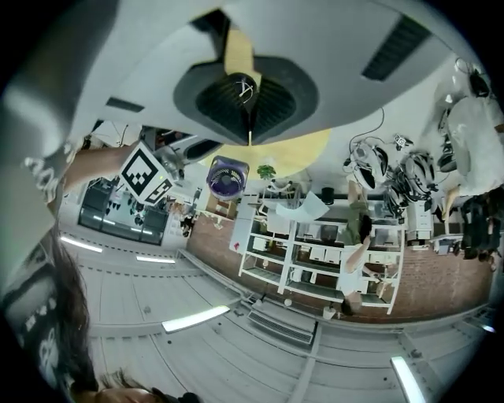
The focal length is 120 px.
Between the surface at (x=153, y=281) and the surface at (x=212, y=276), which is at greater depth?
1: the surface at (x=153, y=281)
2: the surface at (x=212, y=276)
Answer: 2
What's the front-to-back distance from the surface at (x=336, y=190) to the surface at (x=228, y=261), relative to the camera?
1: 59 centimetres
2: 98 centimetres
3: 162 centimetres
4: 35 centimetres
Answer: 3
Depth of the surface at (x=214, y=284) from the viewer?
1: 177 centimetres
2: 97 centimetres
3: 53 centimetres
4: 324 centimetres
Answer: 4
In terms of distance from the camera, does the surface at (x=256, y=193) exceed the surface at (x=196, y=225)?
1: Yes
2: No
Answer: 2
